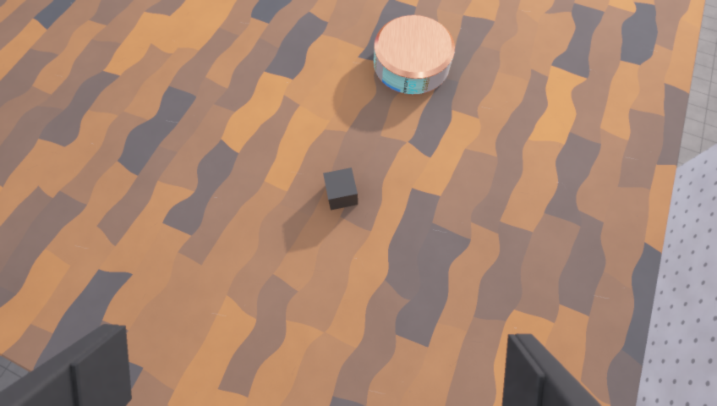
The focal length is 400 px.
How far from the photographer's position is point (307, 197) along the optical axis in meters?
0.393

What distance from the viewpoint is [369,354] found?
0.338m

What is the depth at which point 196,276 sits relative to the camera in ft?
1.198

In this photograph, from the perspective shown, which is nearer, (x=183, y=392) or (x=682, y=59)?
(x=183, y=392)

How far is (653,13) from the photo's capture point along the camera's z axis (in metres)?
0.477

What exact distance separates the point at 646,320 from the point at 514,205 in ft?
0.479

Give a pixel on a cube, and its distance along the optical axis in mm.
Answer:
[341,189], 366 mm

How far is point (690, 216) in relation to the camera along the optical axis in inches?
27.55

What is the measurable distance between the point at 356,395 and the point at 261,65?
0.356 metres

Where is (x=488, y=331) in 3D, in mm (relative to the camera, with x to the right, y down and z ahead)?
(112, 111, 344)

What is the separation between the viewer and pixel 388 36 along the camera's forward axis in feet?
1.387

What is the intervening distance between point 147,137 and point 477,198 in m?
0.347

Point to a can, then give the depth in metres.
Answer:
(413, 54), 0.414 metres

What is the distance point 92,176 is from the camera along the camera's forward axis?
0.404 meters

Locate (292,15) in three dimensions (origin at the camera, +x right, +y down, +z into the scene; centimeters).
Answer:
(-8.0, -22.7, 48.2)

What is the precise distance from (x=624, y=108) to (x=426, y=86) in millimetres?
214

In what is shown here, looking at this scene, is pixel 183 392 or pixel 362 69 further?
pixel 362 69

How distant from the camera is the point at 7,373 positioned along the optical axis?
101.6 centimetres

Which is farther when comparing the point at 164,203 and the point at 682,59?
the point at 682,59
